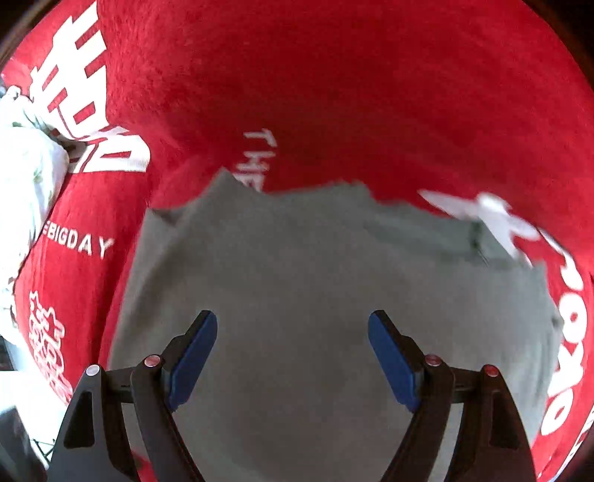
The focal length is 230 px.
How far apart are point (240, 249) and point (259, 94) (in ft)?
0.37

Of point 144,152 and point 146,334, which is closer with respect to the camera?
point 146,334

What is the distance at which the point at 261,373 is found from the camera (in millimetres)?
137

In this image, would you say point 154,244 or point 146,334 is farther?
point 154,244

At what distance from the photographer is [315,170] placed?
0.658 feet

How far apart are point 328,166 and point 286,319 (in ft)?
0.44

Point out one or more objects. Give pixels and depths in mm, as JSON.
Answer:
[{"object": "grey garment", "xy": [297, 279], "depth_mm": 157}, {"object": "red cloth", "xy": [334, 92], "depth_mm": 117}]

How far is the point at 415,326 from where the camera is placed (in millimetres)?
138

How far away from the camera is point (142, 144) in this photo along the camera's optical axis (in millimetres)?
262

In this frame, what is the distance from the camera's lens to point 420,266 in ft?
0.51

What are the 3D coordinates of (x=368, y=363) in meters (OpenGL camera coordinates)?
(0.049, -0.081, -0.133)

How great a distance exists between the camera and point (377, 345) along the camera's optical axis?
0.312 ft

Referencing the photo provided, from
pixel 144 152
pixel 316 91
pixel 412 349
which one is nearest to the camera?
pixel 412 349

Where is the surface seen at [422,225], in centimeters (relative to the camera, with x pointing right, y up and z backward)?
(10.1, 1.4, -16.6)

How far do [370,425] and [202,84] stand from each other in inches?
10.63

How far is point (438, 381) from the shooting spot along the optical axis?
55mm

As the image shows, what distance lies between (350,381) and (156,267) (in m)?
0.17

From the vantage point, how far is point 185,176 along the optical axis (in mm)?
234
